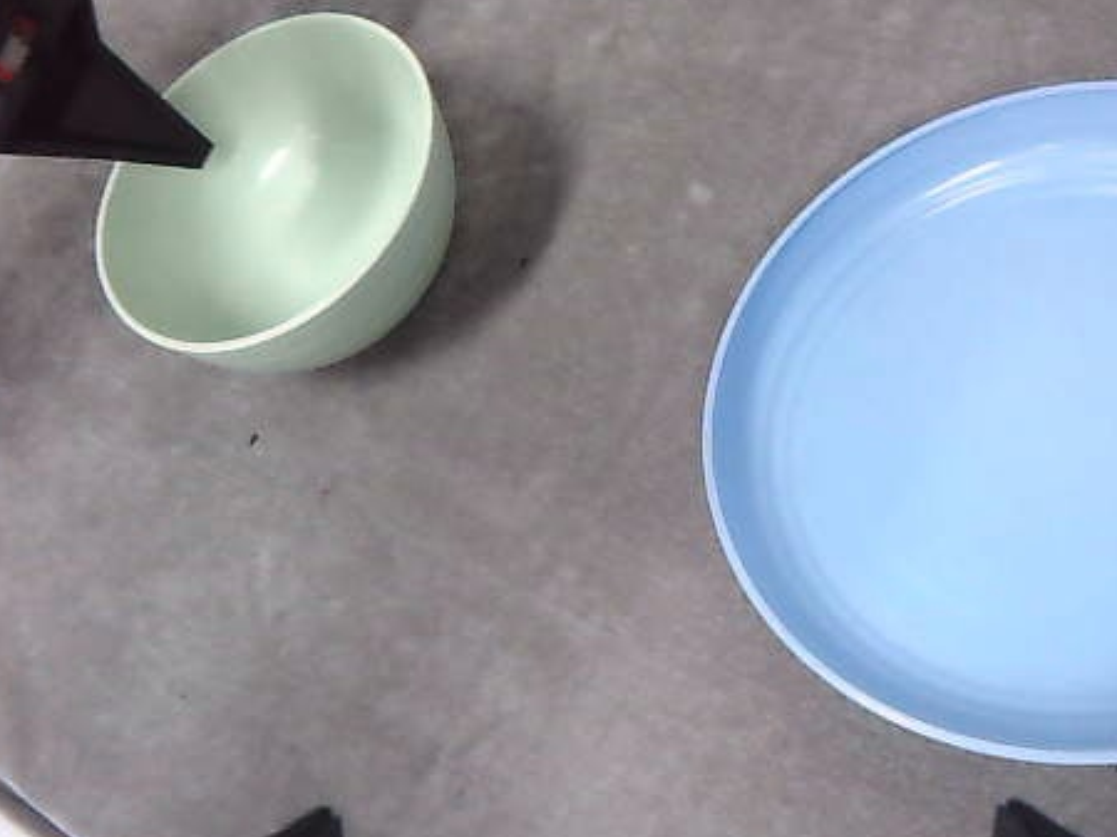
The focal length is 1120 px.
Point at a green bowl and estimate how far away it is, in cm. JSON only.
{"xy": [281, 254], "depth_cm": 42.9}
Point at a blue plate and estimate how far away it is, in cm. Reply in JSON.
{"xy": [1076, 413], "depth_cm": 32.6}
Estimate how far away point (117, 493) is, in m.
0.436
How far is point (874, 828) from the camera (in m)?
0.307
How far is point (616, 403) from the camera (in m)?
0.377
